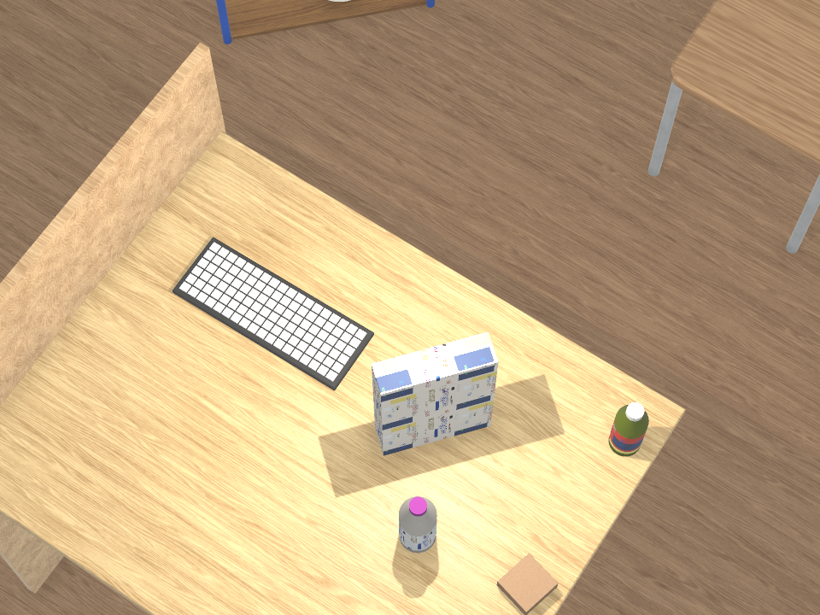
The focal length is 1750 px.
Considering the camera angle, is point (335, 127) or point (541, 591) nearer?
point (541, 591)

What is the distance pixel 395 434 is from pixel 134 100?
5.424 feet

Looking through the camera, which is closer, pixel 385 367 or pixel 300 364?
pixel 385 367

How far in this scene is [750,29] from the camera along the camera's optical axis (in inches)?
152.67

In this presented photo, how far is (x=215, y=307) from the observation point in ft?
10.463

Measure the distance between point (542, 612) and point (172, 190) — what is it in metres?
1.052

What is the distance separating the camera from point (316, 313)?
10.453ft

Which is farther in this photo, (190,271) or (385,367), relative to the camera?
(190,271)

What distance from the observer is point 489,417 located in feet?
10.067

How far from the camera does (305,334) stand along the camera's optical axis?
317.1cm

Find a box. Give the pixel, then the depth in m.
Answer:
(434, 393), 2.876 m

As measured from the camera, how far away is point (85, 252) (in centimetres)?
310.0

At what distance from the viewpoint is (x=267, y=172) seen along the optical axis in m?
3.318

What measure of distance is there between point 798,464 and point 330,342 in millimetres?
1331

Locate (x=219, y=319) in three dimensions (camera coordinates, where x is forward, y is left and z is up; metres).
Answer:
(3.187, 0.347, -0.023)

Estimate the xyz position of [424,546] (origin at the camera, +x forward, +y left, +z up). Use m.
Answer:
(2.993, -0.026, -0.409)

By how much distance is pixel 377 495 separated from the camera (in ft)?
10.055

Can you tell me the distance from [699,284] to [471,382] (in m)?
1.395

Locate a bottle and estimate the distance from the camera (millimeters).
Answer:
(418, 524), 2900 millimeters
